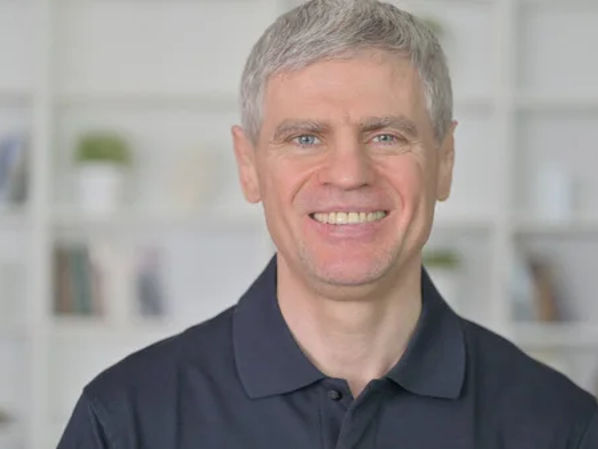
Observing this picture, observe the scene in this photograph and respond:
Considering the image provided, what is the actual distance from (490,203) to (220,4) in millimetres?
1111

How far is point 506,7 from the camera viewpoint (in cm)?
414

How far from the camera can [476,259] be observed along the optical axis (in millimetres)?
4410

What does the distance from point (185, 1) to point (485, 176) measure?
115 centimetres

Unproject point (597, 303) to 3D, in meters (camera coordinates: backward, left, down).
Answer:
(-4.39, -1.00, 0.26)

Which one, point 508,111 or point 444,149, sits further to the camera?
point 508,111

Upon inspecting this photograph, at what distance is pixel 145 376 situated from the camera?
1.68 metres

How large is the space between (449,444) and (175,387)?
354mm

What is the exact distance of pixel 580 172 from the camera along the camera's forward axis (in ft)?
14.3

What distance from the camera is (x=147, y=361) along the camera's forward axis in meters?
1.70

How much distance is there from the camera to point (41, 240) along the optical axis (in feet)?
13.7

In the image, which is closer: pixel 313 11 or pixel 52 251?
pixel 313 11

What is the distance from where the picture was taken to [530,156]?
4.36 meters

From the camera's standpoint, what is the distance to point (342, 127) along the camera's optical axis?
1592mm

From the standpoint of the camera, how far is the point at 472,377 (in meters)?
1.74

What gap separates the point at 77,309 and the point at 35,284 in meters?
0.16

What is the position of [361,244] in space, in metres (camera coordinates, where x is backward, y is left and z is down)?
(-1.60, -0.08, 0.02)

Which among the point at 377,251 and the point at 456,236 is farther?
the point at 456,236

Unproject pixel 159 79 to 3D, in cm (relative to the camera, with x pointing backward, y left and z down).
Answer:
(-437, 46, -48)

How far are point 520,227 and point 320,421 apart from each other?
2.67 metres

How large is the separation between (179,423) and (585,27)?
3081mm
